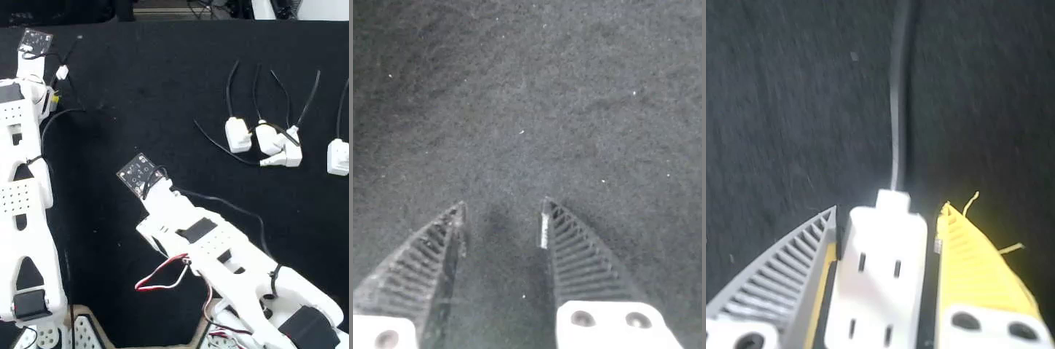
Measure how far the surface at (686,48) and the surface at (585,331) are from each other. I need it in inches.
Close to 5.0 inches.
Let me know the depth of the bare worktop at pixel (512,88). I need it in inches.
About 5.3 inches from the camera.
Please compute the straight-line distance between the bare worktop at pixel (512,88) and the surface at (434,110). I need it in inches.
That's roughly 1.3 inches.
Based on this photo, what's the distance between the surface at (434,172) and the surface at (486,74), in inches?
Straight line: 1.8 inches.
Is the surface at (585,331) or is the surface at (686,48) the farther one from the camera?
The surface at (686,48), I'd say.
